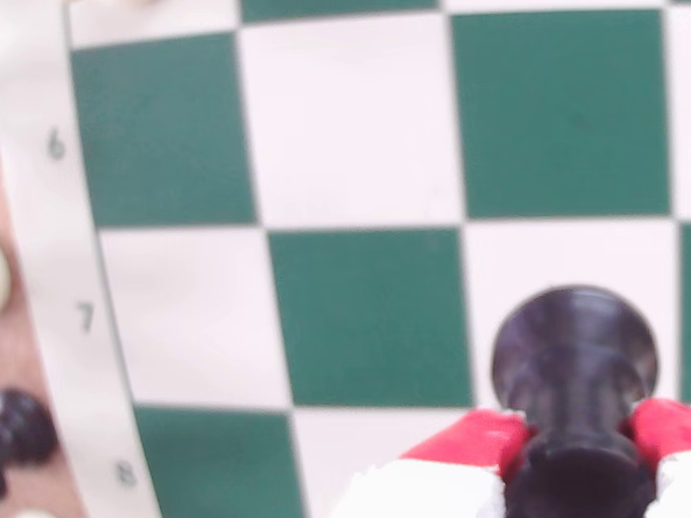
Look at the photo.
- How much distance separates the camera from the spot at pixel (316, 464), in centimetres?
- Depth: 19.9 cm.
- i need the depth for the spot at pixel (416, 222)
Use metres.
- Maybe 0.177 m.
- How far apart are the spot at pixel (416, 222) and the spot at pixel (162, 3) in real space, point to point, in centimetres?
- About 6.3 cm, straight-line.
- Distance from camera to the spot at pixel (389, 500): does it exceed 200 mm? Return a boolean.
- False
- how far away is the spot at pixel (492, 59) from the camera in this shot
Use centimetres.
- It's about 16.5 cm away.
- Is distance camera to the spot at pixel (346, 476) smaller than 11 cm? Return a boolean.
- False
